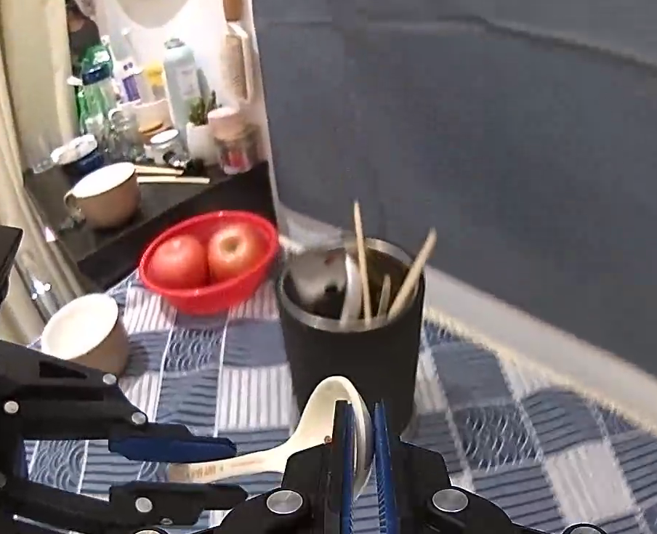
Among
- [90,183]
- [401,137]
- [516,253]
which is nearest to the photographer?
[516,253]

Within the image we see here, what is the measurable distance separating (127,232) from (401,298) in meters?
0.460

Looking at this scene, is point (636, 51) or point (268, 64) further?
point (268, 64)

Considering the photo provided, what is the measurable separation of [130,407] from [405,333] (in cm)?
18.3

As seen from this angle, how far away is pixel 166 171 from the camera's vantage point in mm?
745

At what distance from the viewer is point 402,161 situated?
1.711 ft

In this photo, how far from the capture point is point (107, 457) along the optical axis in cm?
37.6

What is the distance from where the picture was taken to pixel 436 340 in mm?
475

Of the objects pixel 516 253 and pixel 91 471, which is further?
pixel 516 253

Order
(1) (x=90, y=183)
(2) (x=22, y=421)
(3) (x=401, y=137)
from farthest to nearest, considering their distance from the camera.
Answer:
(1) (x=90, y=183), (3) (x=401, y=137), (2) (x=22, y=421)

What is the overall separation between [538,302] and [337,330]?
299 millimetres

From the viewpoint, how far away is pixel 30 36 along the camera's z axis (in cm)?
82.1

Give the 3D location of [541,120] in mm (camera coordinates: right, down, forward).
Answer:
(194, -139, 367)

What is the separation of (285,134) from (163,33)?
39.5 cm

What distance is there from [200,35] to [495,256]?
604mm

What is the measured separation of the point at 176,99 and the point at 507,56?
1.989 feet

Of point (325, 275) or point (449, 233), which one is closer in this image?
point (325, 275)

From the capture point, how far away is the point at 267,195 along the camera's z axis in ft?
2.506

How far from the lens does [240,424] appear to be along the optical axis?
40.8cm

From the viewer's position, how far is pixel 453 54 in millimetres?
401

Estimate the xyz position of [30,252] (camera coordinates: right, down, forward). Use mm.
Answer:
(-752, -52, 947)

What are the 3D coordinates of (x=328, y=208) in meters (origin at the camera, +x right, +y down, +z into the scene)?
(-0.001, -0.089, 0.673)

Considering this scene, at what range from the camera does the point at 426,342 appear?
18.68 inches
